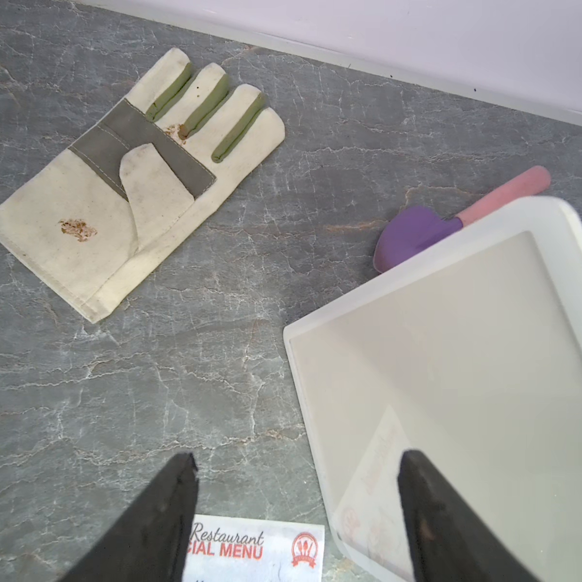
(1) After rotating this photo by 360 degrees, is the glove to the left or right of the white DIM SUM INN menu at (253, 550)?
Solution: left
(2) If the white DIM SUM INN menu started tipping sideways toward the glove, which side of the white DIM SUM INN menu, left or right as the camera sees it, would need a brace?
Solution: left
